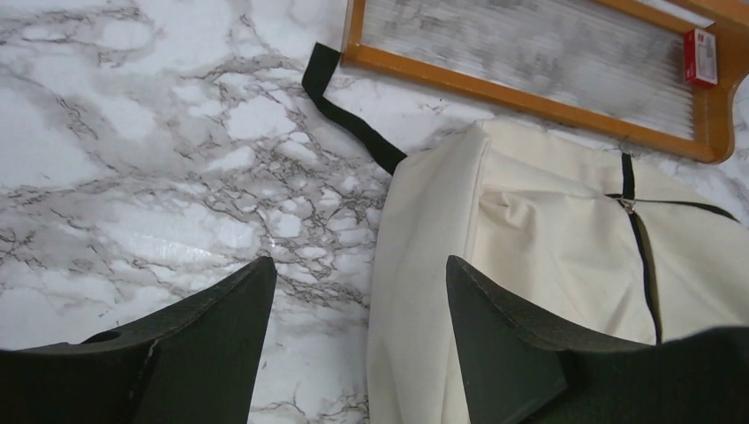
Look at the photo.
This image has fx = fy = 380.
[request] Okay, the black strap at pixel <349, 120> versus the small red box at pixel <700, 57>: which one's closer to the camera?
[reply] the black strap
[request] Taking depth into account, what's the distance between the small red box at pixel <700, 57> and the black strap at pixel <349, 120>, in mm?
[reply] 470 millimetres
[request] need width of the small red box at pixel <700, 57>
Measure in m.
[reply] 0.041 metres
